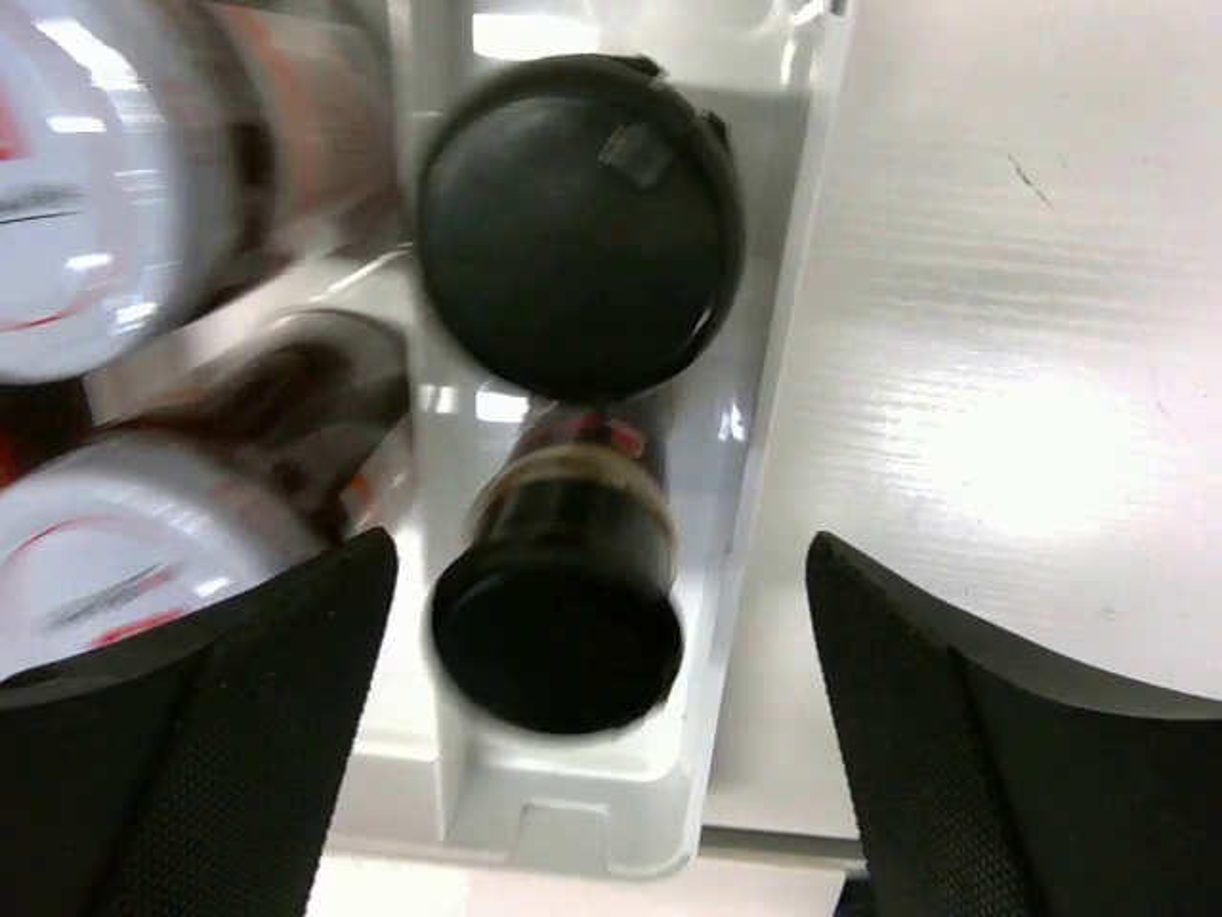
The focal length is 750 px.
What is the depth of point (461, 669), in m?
0.108
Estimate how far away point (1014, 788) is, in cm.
7.0
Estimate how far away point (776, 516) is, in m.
0.227
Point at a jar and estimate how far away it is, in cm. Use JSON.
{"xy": [558, 635], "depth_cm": 10.5}
